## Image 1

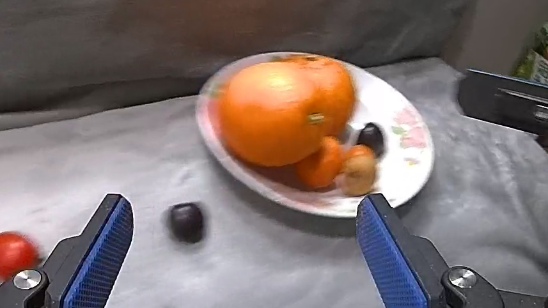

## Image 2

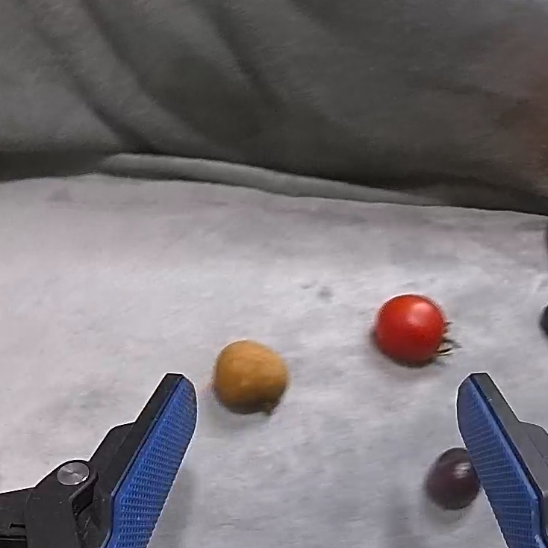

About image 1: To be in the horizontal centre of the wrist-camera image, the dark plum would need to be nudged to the right.
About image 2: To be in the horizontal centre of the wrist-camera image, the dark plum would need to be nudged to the left.
